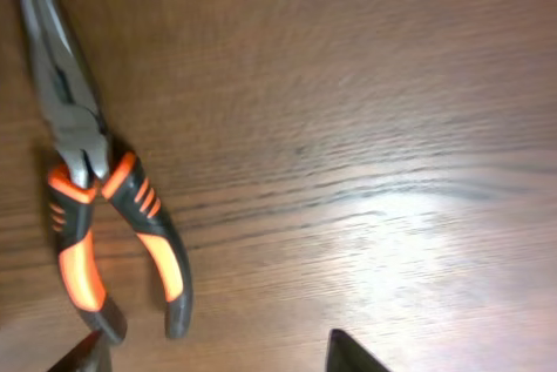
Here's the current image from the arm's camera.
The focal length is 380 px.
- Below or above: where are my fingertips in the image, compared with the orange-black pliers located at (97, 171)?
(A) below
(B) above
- (A)
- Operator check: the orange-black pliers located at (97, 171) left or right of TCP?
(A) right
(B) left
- (B)
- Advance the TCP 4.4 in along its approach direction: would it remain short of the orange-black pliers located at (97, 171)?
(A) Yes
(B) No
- (B)
